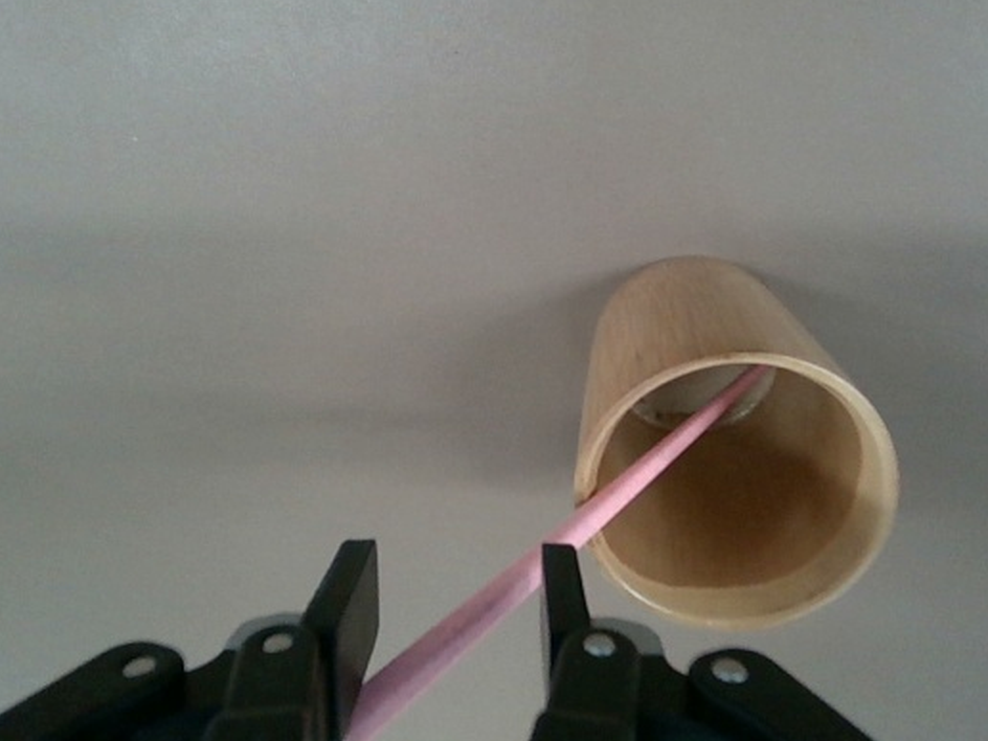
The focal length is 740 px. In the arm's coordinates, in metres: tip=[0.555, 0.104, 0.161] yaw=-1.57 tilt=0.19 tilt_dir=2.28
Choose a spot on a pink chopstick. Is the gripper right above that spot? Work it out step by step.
Pink chopstick: pixel (426, 659)
Going straight down, the gripper lands at: (461, 586)
Offset right in the image ≈ -0.003 m
Offset up in the image ≈ -0.005 m
Image right, in the arm's axes = (cos(yaw), sin(yaw)) = (cos(-1.57), sin(-1.57)) = (0.001, -1.000)
Image up, in the arm's axes = (-sin(yaw), cos(yaw)) = (1.000, 0.001)
Move = offset right × image right + offset up × image up = -0.003 × (0.001, -1.000) + (-0.005) × (1.000, 0.001) = (-0.005, 0.003) m
Target = tip + move = (0.555, 0.104) + (-0.005, 0.003) = (0.550, 0.107) m
Length of the move = √((-0.005)² + 0.003²) = 0.006 m
Lined up (within 0.02 m)? 0.006 < 0.02, so yes
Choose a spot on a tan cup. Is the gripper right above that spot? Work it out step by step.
Tan cup: pixel (776, 510)
Going straight down, the gripper lands at: (461, 586)
Offset right in the image ≈ 0.085 m
Offset up in the image ≈ -0.020 m, after correcting for the viewing angle (in raw pixels, the point is above the landing spot)
Image right, in the arm's axes = (cos(yaw), sin(yaw)) = (cos(-1.57), sin(-1.57)) = (0.001, -1.000)
Image up, in the arm's axes = (-sin(yaw), cos(yaw)) = (1.000, 0.001)
Move = offset right × image right + offset up × image up = 0.085 × (0.001, -1.000) + (-0.020) × (1.000, 0.001) = (-0.020, -0.085) m
Target = tip + move = (0.555, 0.104) + (-0.020, -0.085) = (0.535, 0.019) m
Length of the move = √((-0.020)² + (-0.085)²) = 0.087 m
Lined up (within 0.02 m)? 0.087 ≥ 0.02, so no
